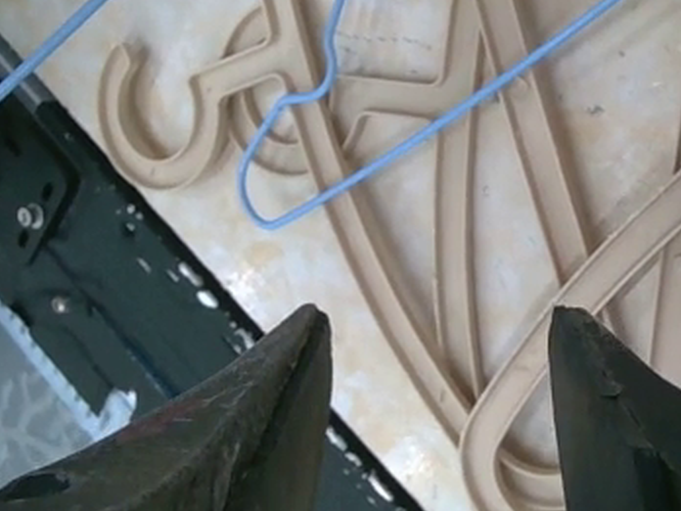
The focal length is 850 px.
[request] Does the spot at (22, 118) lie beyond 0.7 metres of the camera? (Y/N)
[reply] N
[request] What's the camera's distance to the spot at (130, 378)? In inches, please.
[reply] Looks like 18.5 inches.
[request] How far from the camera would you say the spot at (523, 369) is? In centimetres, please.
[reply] It's 33.4 centimetres away.
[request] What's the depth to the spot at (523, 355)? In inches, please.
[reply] 13.1 inches from the camera.
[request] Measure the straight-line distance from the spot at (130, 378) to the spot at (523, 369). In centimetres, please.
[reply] I get 22.6 centimetres.
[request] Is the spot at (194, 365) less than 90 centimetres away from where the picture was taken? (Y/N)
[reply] Y
